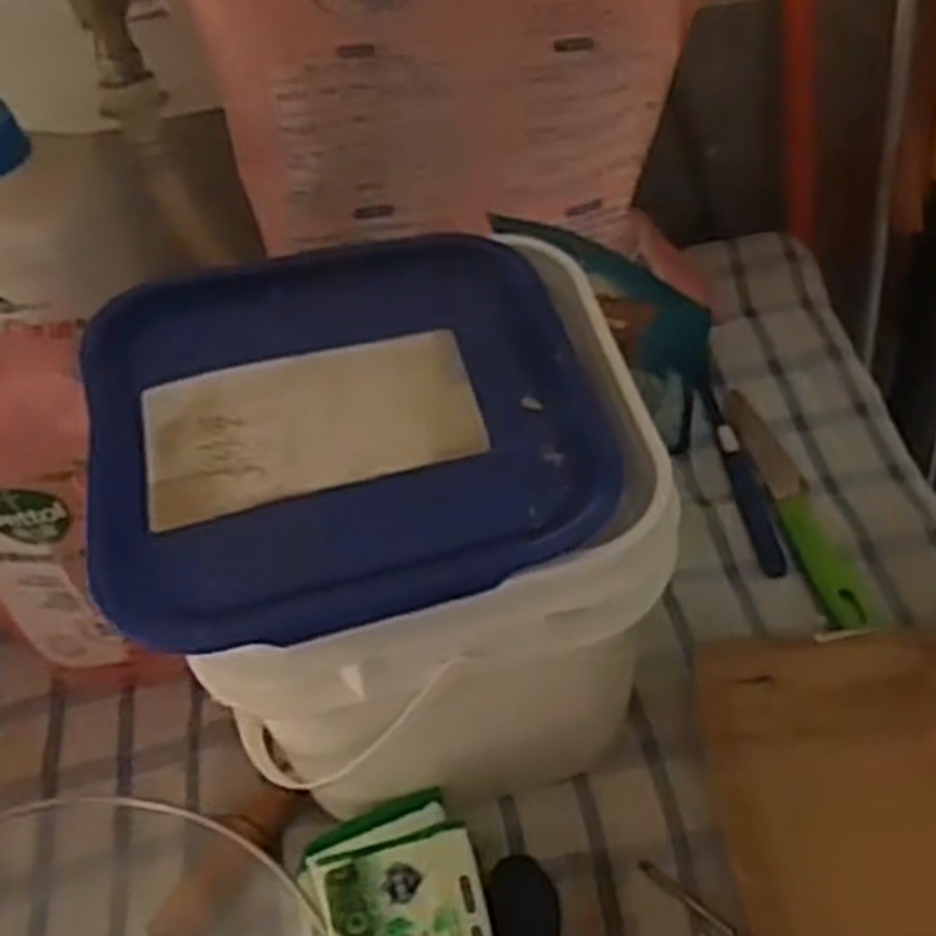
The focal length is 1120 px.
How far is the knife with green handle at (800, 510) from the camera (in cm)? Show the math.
Endpoints: (728, 390), (861, 629)
True size ≈ 15.7 cm
Apparent size = √((861 − 728)² + (629 − 390)²) = 274 px
Depth = focal length × true size ÷ apparent size = 1120 × 15.7 ÷ 274 = 64.2 cm
